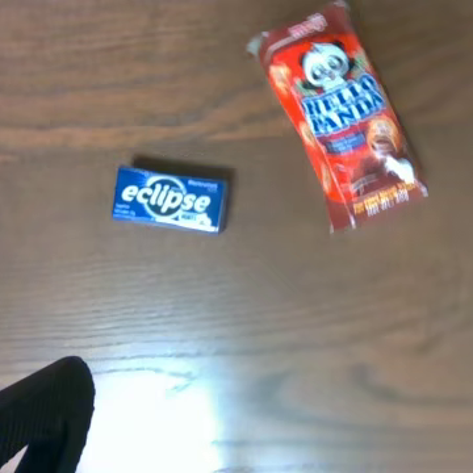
Distance, please: fingertips to the red biscuit pack at pixel (309, 53).
approximately 237 mm

Need the left-right offset of the blue Eclipse gum pack at pixel (160, 199) wrt the fingertips.
98 mm to the left

Compute the depth of the blue Eclipse gum pack at pixel (160, 199) in camera coordinates.
approximately 299 mm

